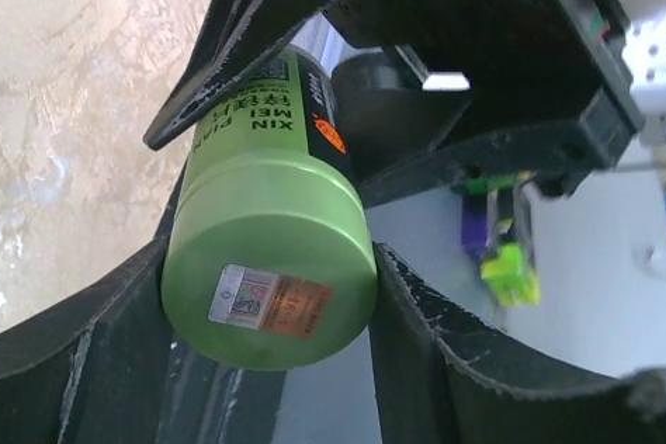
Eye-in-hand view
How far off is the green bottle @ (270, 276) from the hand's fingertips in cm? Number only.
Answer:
3.0
